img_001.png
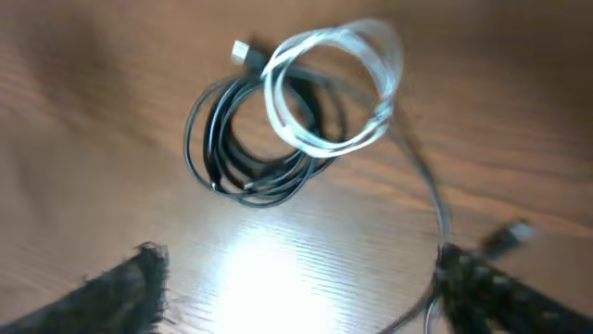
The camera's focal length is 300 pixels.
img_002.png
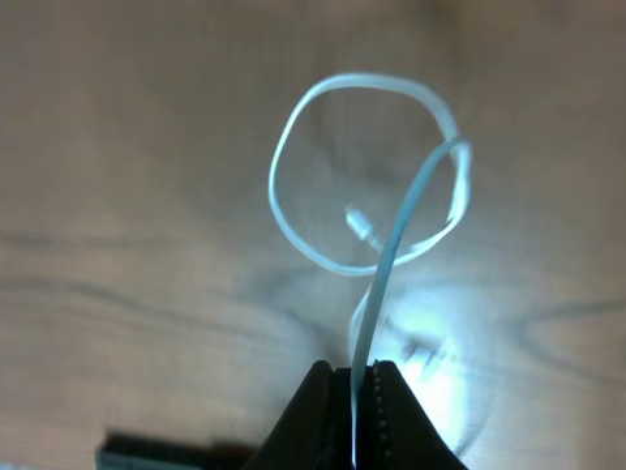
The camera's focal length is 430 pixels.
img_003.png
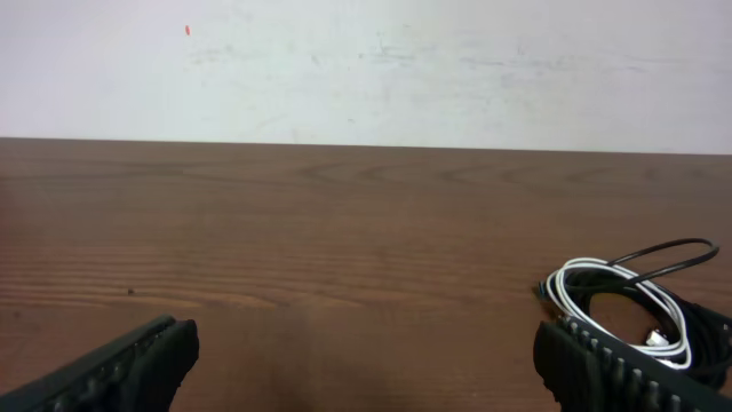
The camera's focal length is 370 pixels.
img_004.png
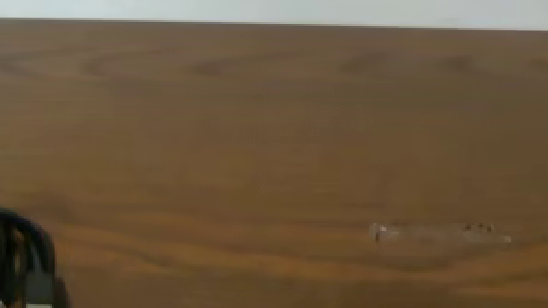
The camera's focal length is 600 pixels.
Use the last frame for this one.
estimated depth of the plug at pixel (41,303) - 309 mm.
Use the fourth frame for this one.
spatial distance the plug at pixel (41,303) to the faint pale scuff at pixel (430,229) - 218 mm.
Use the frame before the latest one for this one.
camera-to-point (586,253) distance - 397 mm.
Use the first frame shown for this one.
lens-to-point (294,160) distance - 272 mm.
